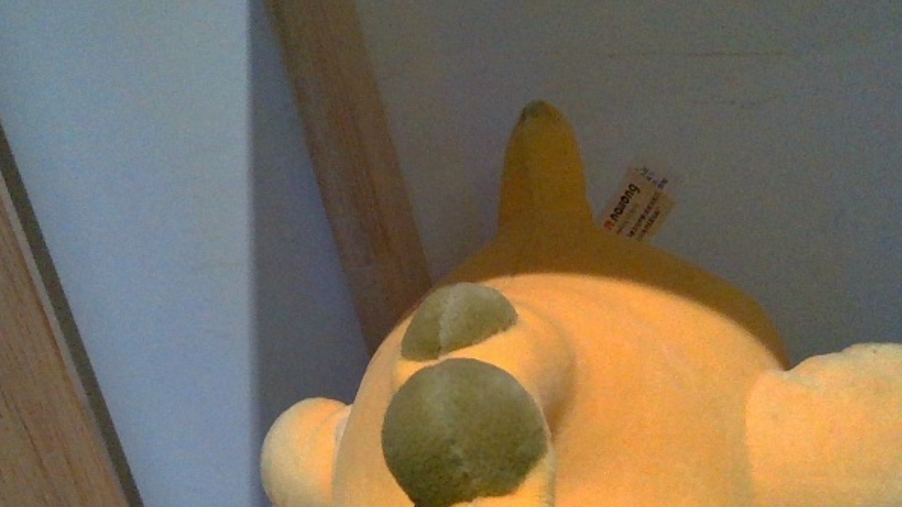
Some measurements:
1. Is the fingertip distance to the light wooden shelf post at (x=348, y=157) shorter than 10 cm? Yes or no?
no
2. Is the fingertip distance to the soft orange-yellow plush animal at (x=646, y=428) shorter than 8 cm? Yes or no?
yes
